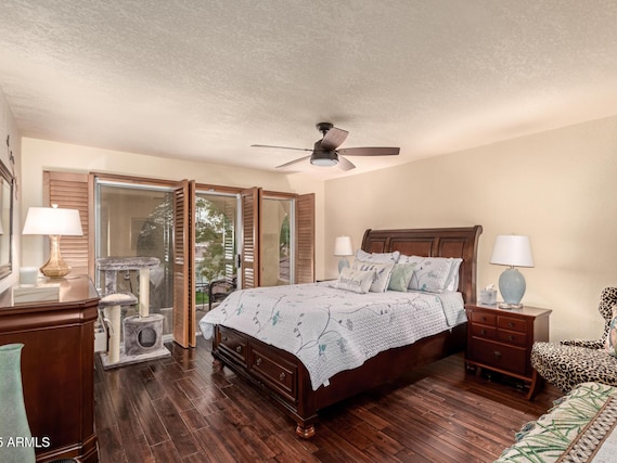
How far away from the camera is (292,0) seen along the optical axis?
1.61 metres

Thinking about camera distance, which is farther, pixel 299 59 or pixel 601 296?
pixel 601 296

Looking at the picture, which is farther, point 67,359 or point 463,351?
point 463,351

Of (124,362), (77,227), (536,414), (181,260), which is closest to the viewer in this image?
(536,414)

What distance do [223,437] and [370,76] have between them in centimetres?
278

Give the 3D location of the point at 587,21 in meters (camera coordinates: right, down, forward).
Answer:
(1.46, -1.10, 1.71)

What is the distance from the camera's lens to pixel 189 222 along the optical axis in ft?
15.0

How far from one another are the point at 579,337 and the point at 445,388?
145cm

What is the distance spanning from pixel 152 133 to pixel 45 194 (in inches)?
58.2

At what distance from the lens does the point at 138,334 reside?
4101mm

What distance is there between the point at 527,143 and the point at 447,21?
8.33 ft

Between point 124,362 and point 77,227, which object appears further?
point 124,362

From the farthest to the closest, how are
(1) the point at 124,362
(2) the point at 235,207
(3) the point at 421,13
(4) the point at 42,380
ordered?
(2) the point at 235,207
(1) the point at 124,362
(4) the point at 42,380
(3) the point at 421,13

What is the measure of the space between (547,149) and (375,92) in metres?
2.19

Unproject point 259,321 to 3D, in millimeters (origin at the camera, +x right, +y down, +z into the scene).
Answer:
(-438, 816, 3070)

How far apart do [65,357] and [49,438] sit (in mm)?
466

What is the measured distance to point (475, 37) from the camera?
188 cm

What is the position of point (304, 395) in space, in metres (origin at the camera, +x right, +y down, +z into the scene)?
(-0.03, 1.20, 2.48)

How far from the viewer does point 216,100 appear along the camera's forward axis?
2.82 m

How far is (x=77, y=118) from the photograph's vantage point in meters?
3.27

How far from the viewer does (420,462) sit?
213 centimetres

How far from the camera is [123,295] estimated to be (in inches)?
164

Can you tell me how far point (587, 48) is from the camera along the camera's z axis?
1949 millimetres
